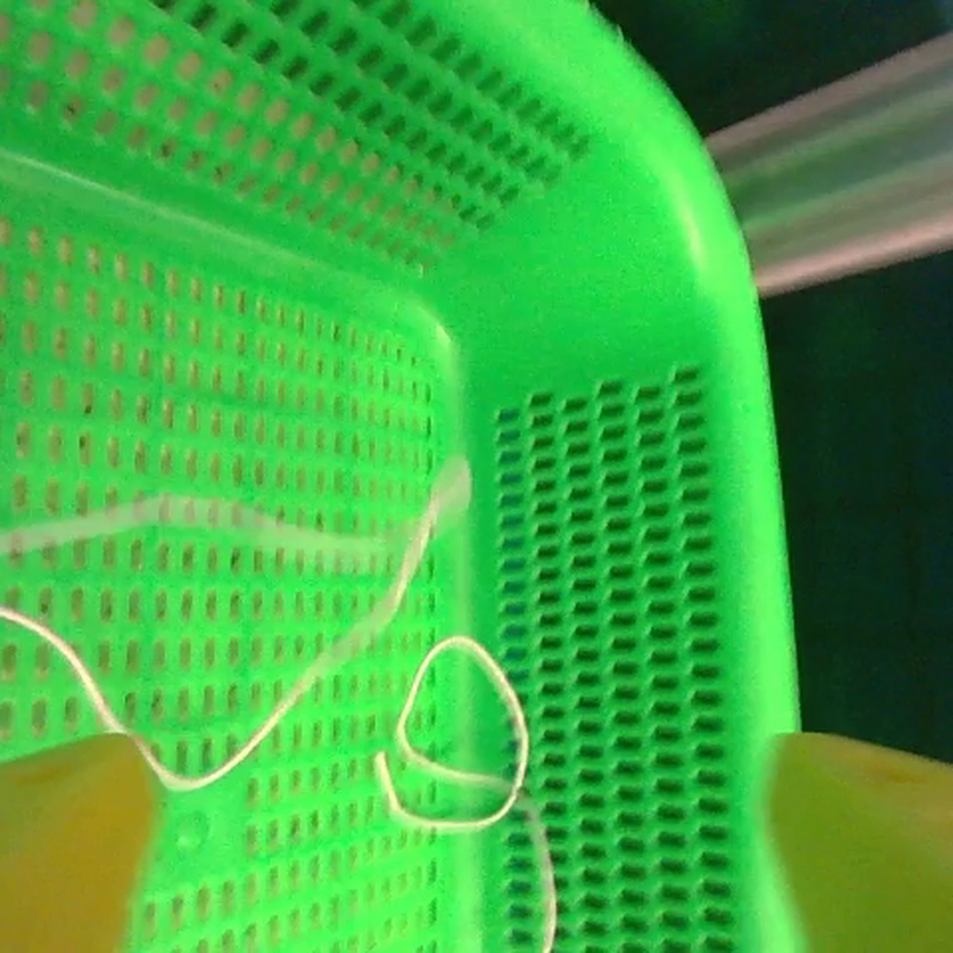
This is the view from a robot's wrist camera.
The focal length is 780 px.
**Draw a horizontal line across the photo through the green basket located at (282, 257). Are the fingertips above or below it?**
Below.

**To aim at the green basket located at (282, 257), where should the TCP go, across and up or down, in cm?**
4.9 cm to the left and 3.3 cm up.

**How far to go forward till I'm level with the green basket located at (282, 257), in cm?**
15.7 cm.

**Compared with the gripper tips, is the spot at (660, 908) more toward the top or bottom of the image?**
Bottom.

